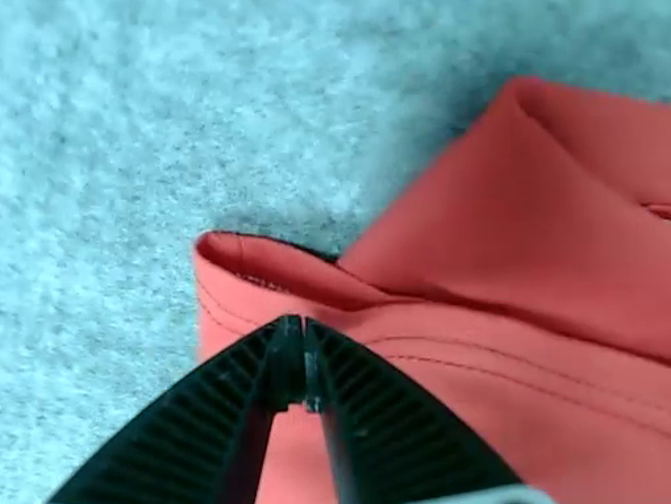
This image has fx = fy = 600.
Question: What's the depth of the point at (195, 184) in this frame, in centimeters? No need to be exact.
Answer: 14 cm

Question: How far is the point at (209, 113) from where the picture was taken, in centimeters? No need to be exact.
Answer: 13 cm

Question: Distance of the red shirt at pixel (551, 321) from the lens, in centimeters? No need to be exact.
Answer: 15 cm

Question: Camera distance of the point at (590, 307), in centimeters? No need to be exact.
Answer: 15 cm

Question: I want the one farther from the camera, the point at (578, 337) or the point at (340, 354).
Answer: The point at (578, 337)

